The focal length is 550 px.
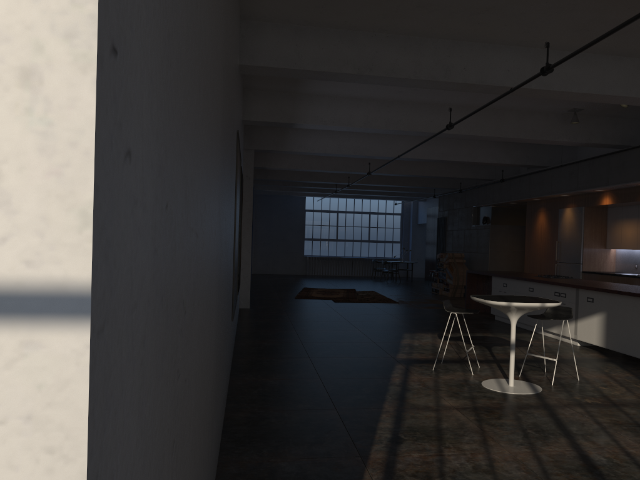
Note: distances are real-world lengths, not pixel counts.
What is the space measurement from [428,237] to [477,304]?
1157cm

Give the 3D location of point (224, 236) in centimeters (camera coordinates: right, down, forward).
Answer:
(-64, -2, 374)

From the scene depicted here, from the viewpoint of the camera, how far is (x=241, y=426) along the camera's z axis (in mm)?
4410

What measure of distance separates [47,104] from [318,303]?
13.1 metres

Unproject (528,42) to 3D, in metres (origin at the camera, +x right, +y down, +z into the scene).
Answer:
(2.51, -2.38, 6.62)

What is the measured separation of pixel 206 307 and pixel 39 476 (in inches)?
66.3

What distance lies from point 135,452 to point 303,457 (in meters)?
3.15

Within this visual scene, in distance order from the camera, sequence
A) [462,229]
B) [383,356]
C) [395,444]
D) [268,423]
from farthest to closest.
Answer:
[462,229] → [383,356] → [268,423] → [395,444]

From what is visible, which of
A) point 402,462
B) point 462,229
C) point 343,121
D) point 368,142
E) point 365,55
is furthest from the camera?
point 462,229

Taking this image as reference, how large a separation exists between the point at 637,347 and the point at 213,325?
6410 mm

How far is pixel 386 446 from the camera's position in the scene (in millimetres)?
4019

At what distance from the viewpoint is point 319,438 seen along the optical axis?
417cm

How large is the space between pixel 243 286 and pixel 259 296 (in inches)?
110

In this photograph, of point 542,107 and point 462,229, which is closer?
point 542,107

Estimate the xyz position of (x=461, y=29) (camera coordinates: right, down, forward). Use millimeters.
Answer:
(1617, -2405, 6333)

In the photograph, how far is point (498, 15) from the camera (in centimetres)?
590

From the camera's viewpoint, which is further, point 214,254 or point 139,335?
point 214,254

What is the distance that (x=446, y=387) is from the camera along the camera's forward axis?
226 inches

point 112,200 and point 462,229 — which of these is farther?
point 462,229

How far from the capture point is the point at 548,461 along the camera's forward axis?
3779mm

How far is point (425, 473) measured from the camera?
3551 mm

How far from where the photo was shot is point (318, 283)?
65.9ft

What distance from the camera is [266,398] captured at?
520cm
